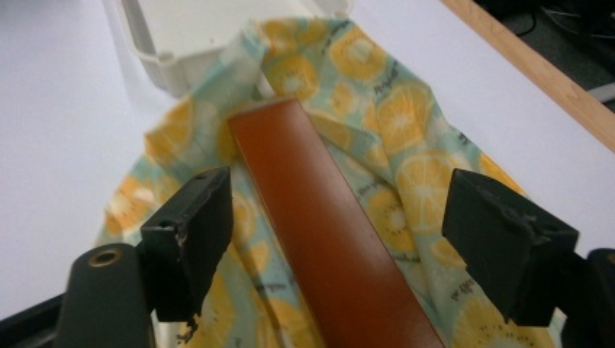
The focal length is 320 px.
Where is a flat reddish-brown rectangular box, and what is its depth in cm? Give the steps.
Location: (327, 239)
Edges: (289, 261), (366, 216)
Size in pixels = √((366 − 289)² + (261 − 216)²) = 89 px
Physical size ≈ 4.7 cm
Distance from the camera = focal length × physical size ÷ size in pixels = 320 × 4.7 ÷ 89 = 16.9 cm
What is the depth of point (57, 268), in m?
0.197
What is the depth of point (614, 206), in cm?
25.5
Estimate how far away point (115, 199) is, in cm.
21.2
